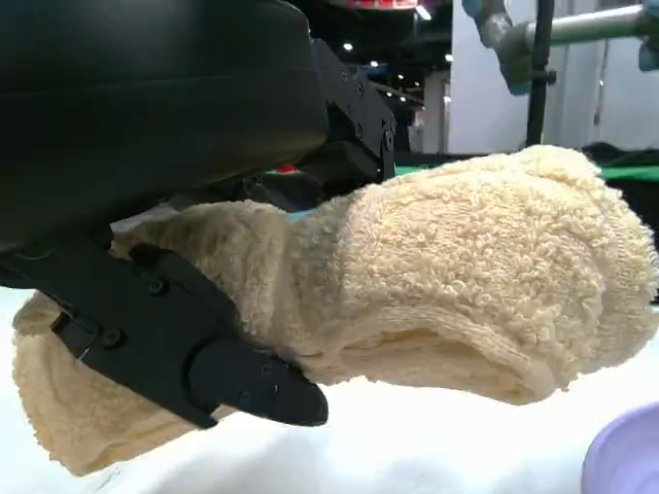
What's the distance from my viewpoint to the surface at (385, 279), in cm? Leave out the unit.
9.9
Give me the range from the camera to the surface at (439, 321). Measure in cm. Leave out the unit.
9.7
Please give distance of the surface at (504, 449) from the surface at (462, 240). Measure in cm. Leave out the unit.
15.3
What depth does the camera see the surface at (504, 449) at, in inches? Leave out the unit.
7.9
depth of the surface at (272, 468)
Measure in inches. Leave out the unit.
7.7
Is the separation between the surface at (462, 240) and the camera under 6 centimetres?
No
